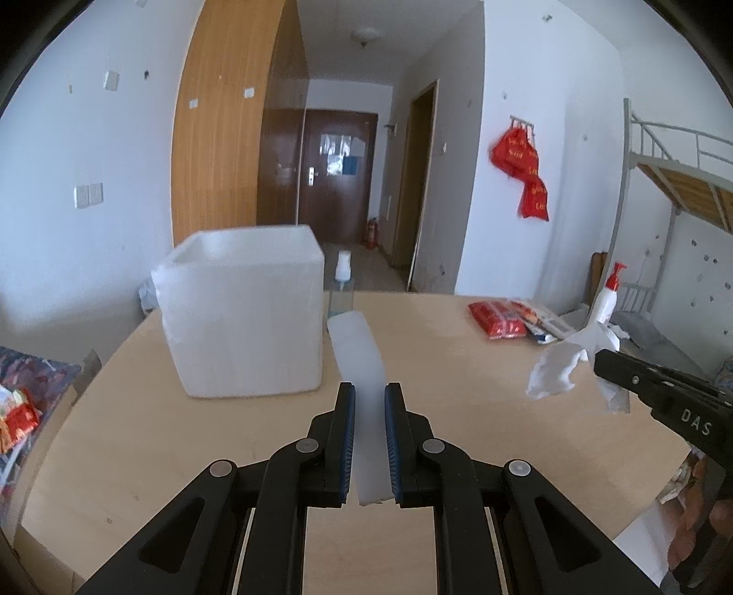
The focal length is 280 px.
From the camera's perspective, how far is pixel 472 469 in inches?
2.64

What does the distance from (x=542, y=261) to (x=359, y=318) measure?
2.106 metres

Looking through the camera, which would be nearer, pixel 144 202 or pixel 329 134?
pixel 144 202

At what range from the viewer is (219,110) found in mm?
1117

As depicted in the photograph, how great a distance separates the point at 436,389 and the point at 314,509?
0.213m

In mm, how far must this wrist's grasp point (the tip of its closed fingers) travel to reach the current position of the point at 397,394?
23

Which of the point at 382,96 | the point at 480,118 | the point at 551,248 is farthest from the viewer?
the point at 382,96

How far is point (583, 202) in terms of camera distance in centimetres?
157.5

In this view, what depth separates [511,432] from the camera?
280 millimetres

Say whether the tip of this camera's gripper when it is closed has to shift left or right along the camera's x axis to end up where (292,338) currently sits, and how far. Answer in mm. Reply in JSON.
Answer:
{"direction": "left", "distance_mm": 77}

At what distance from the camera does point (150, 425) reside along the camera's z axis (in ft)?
0.750

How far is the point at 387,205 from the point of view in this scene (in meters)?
3.413

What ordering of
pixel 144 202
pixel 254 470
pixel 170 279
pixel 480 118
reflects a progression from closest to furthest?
pixel 254 470, pixel 170 279, pixel 144 202, pixel 480 118

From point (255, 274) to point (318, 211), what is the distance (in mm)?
3920

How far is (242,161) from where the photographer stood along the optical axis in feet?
4.295

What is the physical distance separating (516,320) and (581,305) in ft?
7.091

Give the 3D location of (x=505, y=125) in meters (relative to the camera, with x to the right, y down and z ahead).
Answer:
(0.850, -1.198, 1.287)

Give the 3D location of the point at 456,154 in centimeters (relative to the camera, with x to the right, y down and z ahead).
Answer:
(60.8, -112.1, 162.8)

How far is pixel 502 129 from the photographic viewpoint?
1301 millimetres

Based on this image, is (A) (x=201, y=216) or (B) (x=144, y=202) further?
(A) (x=201, y=216)

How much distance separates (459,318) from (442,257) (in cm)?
152.2

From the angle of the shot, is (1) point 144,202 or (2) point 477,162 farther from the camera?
(2) point 477,162

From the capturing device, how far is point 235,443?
0.239 m

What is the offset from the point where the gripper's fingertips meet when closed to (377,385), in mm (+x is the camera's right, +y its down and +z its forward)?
(5, -3, 1)

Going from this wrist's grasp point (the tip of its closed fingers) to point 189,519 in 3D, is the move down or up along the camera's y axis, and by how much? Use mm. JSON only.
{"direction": "down", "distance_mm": 16}

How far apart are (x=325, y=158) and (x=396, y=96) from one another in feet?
4.419

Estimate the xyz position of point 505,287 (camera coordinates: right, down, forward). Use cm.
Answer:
(97.9, -22.4, 182.9)
